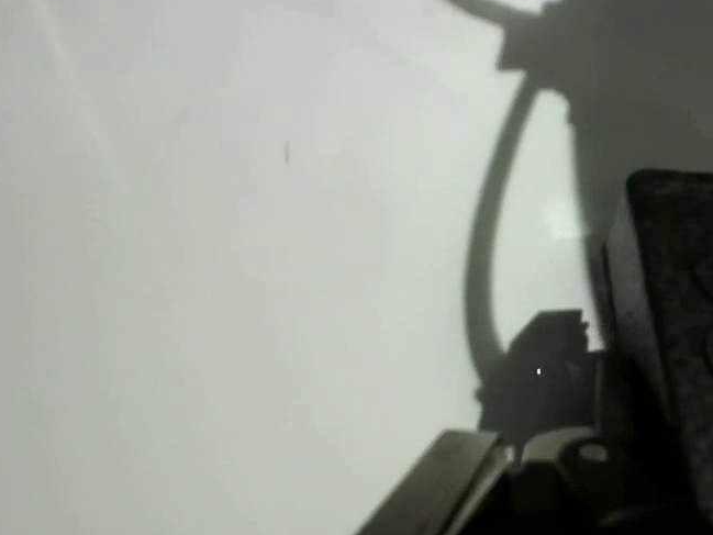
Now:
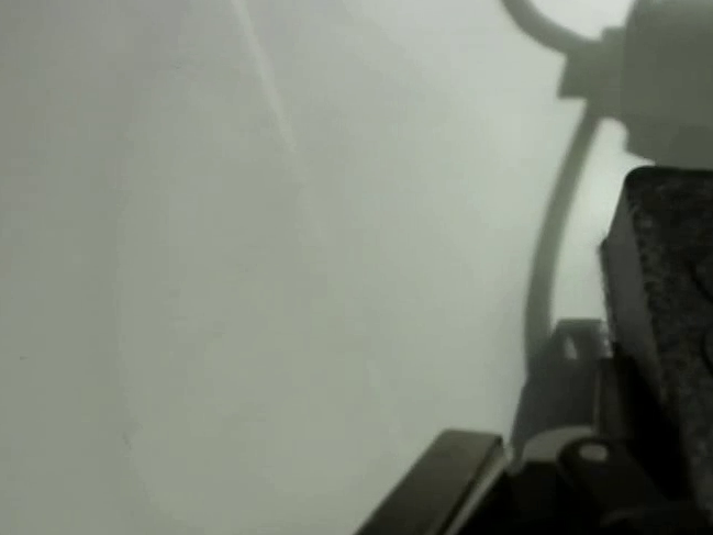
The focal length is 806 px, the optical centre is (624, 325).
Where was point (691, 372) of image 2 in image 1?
moved
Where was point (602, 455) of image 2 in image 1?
on the gripper
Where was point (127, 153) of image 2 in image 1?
out of view
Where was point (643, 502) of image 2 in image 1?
on the gripper
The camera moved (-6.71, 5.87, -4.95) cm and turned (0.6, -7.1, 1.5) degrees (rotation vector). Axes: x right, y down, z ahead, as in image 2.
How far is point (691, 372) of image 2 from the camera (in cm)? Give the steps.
In image 1: it moved, so can't triangulate
Estimated depth ≈ 13.9 cm
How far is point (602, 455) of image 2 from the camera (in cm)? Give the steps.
In image 1: it moves with the camera, so can't triangulate
Estimated depth ≈ 12.1 cm
